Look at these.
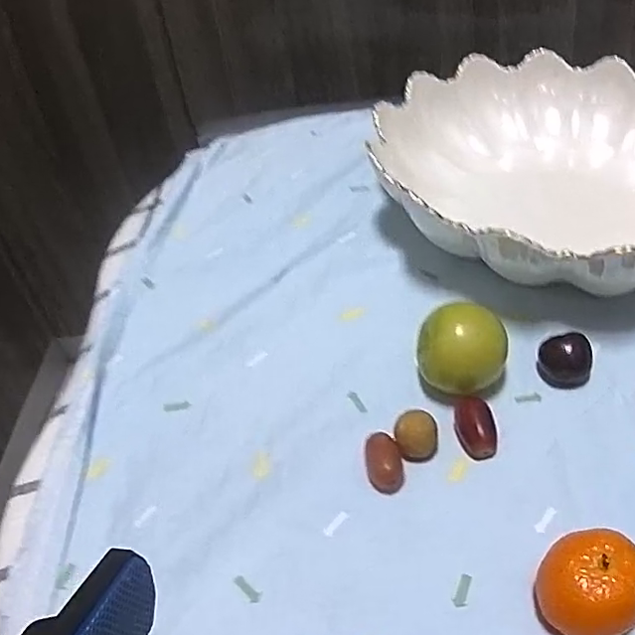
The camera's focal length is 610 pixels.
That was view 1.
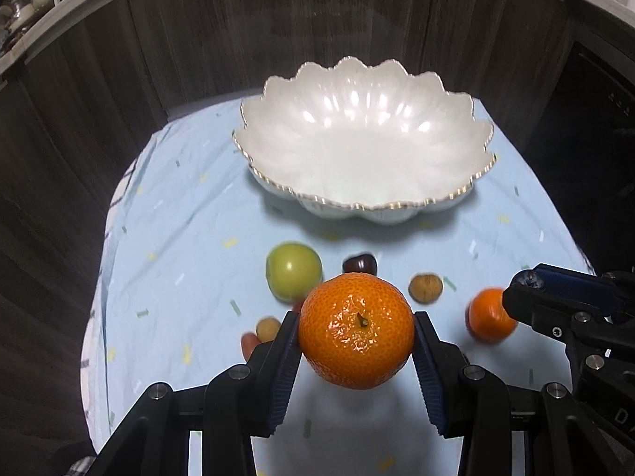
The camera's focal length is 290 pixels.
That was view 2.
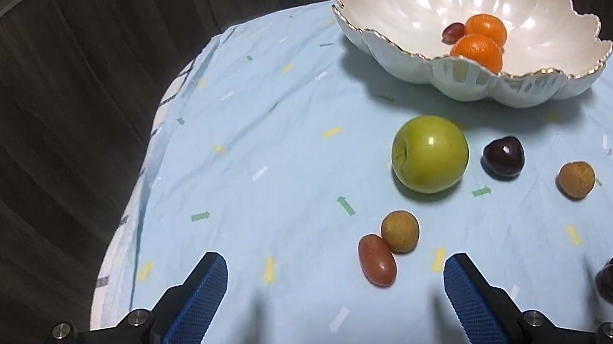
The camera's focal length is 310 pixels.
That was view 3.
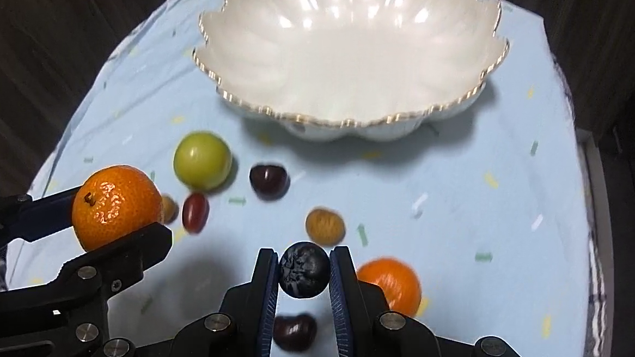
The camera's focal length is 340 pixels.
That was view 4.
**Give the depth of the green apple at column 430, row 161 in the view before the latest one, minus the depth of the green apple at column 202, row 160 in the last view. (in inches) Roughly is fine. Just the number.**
-3

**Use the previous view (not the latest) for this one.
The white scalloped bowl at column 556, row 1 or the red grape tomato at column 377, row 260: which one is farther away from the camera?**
white scalloped bowl

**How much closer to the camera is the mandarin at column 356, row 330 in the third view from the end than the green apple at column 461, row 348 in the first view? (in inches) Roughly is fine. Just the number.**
8

